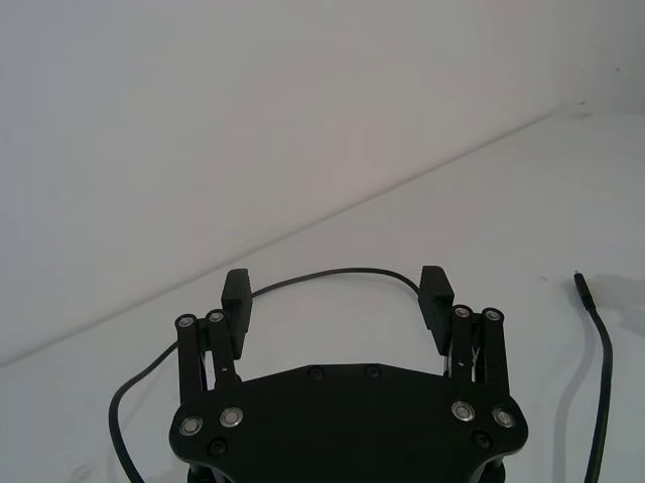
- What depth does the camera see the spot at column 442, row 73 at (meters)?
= 0.57
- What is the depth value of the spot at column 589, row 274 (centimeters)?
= 35
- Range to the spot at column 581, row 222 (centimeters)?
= 43
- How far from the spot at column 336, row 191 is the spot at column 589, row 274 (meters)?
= 0.30
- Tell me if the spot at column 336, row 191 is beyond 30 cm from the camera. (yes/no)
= yes
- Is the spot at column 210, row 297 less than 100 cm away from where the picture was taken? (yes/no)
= yes
